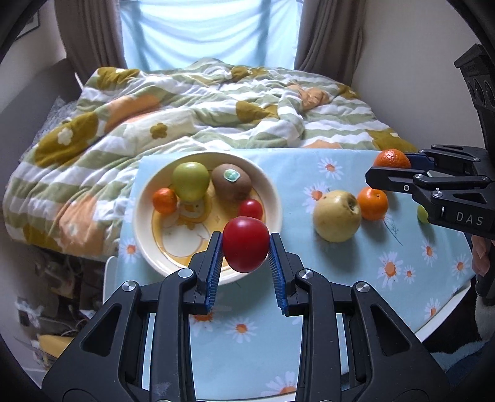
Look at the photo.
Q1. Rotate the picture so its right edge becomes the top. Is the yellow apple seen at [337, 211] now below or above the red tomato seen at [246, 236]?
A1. above

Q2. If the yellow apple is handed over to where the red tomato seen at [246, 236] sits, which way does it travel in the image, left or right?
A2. left

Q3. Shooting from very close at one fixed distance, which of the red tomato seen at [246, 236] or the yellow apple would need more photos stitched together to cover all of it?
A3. the yellow apple

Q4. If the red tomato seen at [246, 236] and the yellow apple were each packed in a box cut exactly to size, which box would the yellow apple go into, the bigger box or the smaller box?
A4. the bigger box

